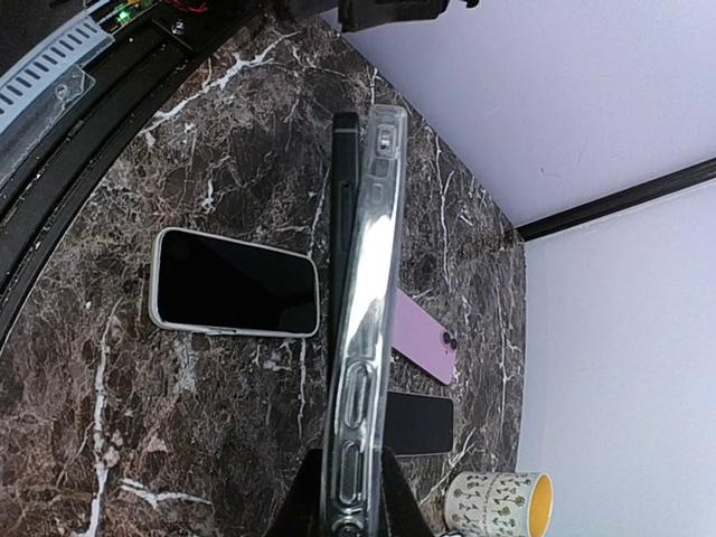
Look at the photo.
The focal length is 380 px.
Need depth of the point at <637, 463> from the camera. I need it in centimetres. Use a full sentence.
The range from the camera to the point at <637, 463> is 43.6 cm.

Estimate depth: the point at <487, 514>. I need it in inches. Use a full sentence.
The point at <487, 514> is at a depth of 14.0 in.

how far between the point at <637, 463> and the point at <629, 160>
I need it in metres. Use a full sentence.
The distance from the point at <637, 463> to the point at <629, 160> is 0.571 m.

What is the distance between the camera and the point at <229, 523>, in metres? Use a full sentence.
From the viewpoint of this photo, the point at <229, 523> is 0.241 m away.

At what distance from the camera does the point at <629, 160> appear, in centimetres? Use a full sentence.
The range from the camera to the point at <629, 160> is 61.2 cm.

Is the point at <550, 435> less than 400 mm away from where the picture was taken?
Nope.

